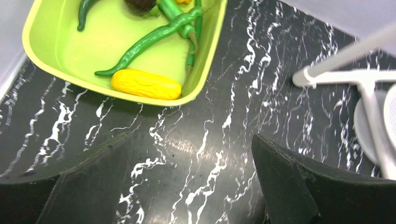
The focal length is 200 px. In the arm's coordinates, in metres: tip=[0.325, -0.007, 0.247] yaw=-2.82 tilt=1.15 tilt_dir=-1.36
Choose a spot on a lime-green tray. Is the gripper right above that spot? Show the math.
Lime-green tray: at (206, 70)
Spot straight below the gripper: (162, 155)
Error right in the image: about 0.057 m
Error up in the image: about 0.133 m
Image right, in the arm's axes = (cos(yaw), sin(yaw)) = (cos(-2.82), sin(-2.82)) = (-0.949, -0.316)
Image up, in the arm's axes = (-sin(yaw), cos(yaw)) = (0.316, -0.949)
Move = error right * image right + error up * image up = 0.057 * (-0.949, -0.316) + 0.133 * (0.316, -0.949) = (-0.012, -0.144) m
Goal = tip + move = (0.325, -0.007) + (-0.012, -0.144) = (0.313, -0.151) m
Length of the move = sqrt((-0.012)^2 + (-0.144)^2) = 0.144 m
Lined up (within 0.02 m)? 0.144 >= 0.02, so no
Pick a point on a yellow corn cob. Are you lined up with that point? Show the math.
Yellow corn cob: at (146, 85)
Spot straight below the gripper: (162, 155)
Error right in the image: about -0.037 m
Error up in the image: about 0.109 m
Image right, in the arm's axes = (cos(yaw), sin(yaw)) = (cos(-2.82), sin(-2.82)) = (-0.949, -0.316)
Image up, in the arm's axes = (-sin(yaw), cos(yaw)) = (0.316, -0.949)
Move = error right * image right + error up * image up = -0.037 * (-0.949, -0.316) + 0.109 * (0.316, -0.949) = (0.070, -0.092) m
Goal = tip + move = (0.325, -0.007) + (0.070, -0.092) = (0.395, -0.099) m
Length of the move = sqrt(0.070^2 + (-0.092)^2) = 0.116 m
Lined up (within 0.02 m)? 0.116 >= 0.02, so no
